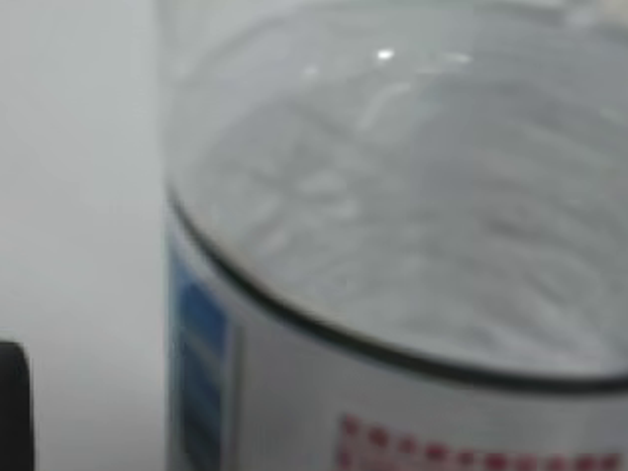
Depth estimate for the surface at (44, 280), please. No need to be exact. Tell me briefly. Depth: 247 mm.
Give the depth of the surface at (68, 274) relative to the camera. No need to be exact. Tell me briefly. Approximately 249 mm.
For this photo, is the surface at (82, 149) or the surface at (6, 396) closer to the camera? Answer in a sentence. The nearer one is the surface at (6, 396).
